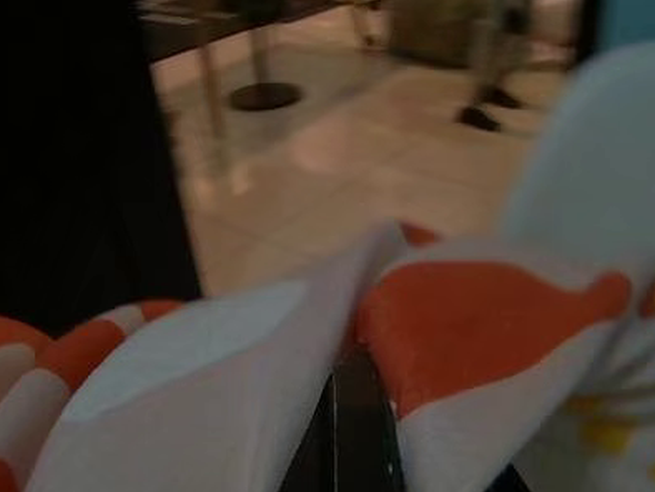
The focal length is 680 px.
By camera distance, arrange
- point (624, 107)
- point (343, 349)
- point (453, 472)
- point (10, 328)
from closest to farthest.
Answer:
point (453, 472) < point (343, 349) < point (10, 328) < point (624, 107)

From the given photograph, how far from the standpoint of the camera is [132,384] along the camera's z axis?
0.357ft

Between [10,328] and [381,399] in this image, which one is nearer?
[381,399]

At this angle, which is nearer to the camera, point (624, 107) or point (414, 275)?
point (414, 275)

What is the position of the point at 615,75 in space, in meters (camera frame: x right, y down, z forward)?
(0.156, -0.092, 0.367)

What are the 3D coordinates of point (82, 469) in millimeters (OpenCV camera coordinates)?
(-33, 30, 89)

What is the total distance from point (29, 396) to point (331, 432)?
6.6 centimetres

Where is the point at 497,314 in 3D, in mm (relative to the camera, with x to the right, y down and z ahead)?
(24, 10, 96)

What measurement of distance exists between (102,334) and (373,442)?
0.073 metres

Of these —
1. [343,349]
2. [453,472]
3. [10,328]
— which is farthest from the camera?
[10,328]

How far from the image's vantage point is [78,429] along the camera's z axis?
99 millimetres

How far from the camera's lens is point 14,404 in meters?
0.114

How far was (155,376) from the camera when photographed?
0.358ft

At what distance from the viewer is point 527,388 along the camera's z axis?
3.11 inches

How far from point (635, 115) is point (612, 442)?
0.301 m

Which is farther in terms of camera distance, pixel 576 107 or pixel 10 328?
pixel 576 107

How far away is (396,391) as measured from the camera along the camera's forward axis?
8.3 centimetres

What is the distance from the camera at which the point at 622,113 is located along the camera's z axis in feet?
1.209

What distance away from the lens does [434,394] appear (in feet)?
0.265

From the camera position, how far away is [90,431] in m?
0.098

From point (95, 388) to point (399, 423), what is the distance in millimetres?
57

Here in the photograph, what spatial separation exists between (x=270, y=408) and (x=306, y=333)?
1.9cm

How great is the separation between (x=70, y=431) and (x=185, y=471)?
0.025 metres
